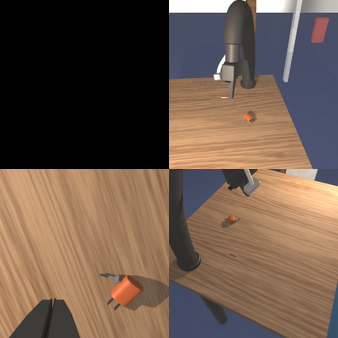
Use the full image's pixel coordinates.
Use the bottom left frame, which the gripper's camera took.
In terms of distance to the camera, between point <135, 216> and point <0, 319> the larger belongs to point <0, 319>.
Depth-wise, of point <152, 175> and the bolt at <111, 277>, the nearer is point <152, 175>.
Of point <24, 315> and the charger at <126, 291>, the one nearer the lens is the charger at <126, 291>.
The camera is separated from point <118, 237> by 223 mm.
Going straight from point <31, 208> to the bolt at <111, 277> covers 155 mm.
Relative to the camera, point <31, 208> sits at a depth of 236 mm.
